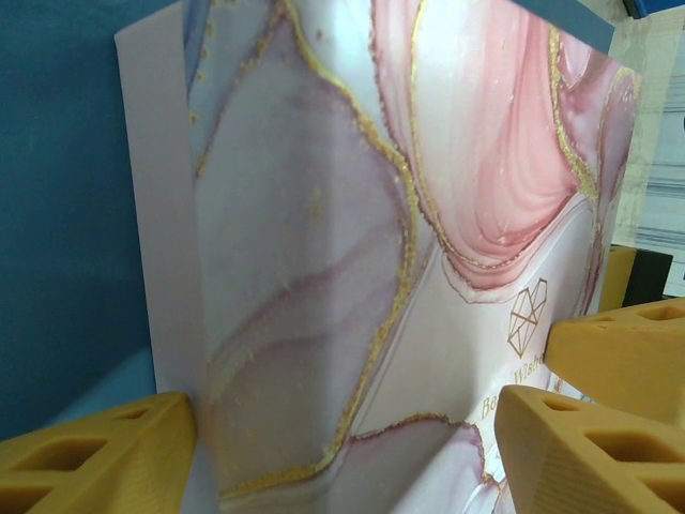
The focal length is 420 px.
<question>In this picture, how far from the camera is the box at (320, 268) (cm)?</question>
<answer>5.2 cm</answer>
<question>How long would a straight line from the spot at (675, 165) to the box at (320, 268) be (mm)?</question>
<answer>728 mm</answer>
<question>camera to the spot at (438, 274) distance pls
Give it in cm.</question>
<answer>6.7 cm</answer>
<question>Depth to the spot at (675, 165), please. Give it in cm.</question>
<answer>58.4 cm</answer>
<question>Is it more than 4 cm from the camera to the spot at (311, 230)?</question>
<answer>yes</answer>
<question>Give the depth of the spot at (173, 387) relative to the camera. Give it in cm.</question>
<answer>9.7 cm</answer>
